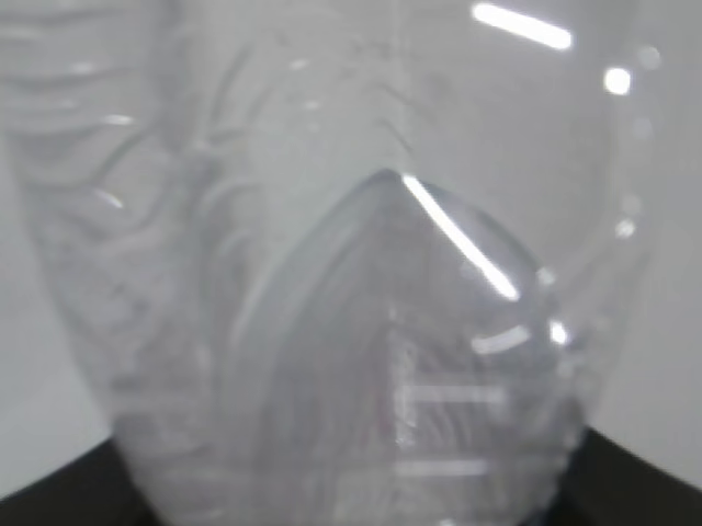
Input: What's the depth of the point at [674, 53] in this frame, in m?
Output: 0.345
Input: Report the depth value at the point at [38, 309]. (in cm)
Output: 27.5
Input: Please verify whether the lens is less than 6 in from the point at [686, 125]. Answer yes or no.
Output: No
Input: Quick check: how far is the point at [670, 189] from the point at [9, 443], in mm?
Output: 386
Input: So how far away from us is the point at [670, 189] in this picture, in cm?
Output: 32.7
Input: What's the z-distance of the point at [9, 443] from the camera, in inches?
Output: 10.3
